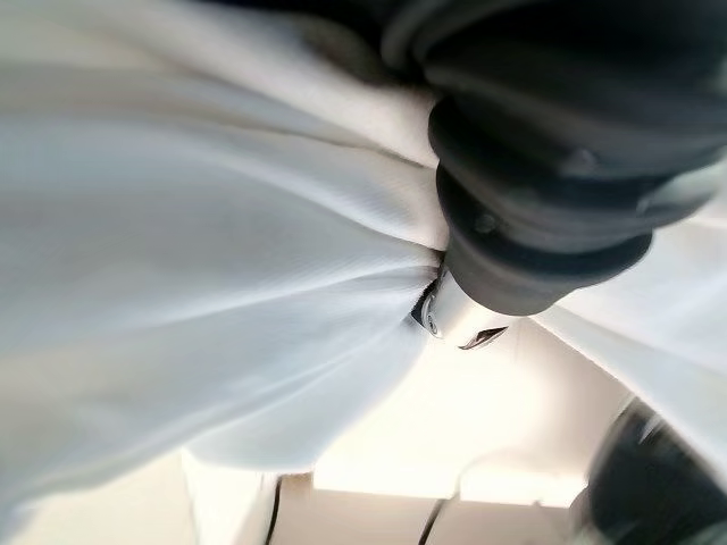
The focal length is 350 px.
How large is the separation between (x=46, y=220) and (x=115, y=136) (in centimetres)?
3.3

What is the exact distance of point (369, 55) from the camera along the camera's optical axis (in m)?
0.087

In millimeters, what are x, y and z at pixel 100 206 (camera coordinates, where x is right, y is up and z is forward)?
(-81, 26, 107)

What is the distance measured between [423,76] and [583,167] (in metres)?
0.043

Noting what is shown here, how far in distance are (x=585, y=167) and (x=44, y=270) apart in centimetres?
14.5

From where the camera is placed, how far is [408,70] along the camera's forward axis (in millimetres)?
82

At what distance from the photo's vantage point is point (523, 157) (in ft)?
0.234

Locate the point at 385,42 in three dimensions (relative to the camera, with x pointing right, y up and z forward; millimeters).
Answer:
(3, 50, 71)

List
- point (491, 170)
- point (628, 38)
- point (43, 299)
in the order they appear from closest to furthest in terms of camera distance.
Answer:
1. point (628, 38)
2. point (491, 170)
3. point (43, 299)

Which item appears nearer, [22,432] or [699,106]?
[699,106]

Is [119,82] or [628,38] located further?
[119,82]

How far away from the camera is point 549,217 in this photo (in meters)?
0.075

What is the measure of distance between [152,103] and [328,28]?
0.053 meters

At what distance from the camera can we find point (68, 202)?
0.105m

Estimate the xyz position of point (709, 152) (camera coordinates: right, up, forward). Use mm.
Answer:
(60, 25, 63)

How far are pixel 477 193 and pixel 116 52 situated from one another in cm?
9.7

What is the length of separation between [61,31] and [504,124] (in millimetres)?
108

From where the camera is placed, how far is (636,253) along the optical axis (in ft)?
0.306

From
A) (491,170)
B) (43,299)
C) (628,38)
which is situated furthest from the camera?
(43,299)

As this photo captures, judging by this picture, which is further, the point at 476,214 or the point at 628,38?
the point at 476,214

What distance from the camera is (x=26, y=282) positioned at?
106 millimetres

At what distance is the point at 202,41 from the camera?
0.085 metres

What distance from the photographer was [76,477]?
0.447ft
